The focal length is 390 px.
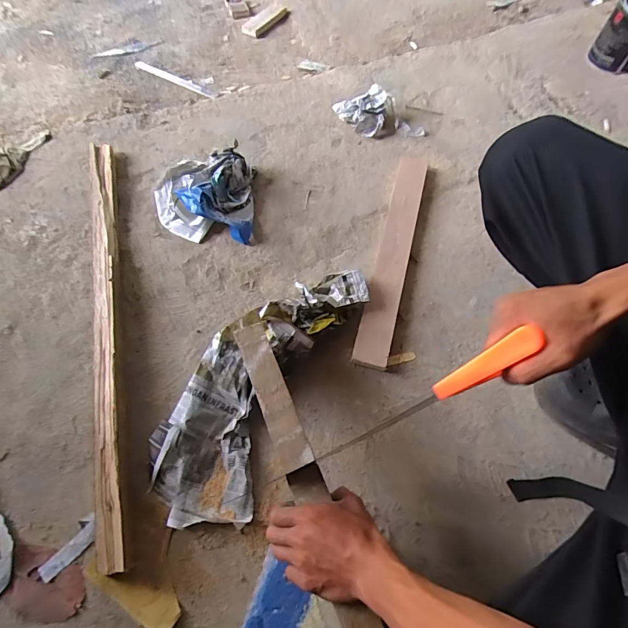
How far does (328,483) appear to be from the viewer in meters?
0.555

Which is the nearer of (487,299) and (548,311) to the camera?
(548,311)

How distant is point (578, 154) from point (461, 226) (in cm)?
33.5

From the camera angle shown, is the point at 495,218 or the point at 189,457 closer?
the point at 495,218

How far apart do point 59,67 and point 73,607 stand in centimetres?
119.5

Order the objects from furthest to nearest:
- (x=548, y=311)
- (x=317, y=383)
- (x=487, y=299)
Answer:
(x=487, y=299) > (x=317, y=383) > (x=548, y=311)

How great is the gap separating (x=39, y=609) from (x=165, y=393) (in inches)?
11.78

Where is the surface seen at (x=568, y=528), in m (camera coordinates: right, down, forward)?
(0.342, 0.288, 0.523)

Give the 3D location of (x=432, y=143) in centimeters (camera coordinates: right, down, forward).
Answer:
(26.2, -37.7, 86.2)

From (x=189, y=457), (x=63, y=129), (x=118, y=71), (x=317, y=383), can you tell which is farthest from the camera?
(x=118, y=71)

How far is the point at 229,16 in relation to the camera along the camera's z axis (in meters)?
1.115

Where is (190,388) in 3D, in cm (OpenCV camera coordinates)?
(-18.4, 11.2, 58.1)

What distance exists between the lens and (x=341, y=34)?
3.620ft

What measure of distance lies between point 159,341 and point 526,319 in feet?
1.802

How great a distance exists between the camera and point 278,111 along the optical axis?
90.1cm

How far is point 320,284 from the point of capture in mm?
664

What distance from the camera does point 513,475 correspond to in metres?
0.550

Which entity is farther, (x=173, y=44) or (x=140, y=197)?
(x=173, y=44)

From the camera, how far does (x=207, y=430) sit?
57.7 cm

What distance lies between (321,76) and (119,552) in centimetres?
105.6

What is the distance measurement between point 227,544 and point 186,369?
0.262 meters

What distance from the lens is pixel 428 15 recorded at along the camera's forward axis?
1152mm

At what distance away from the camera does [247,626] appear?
427mm
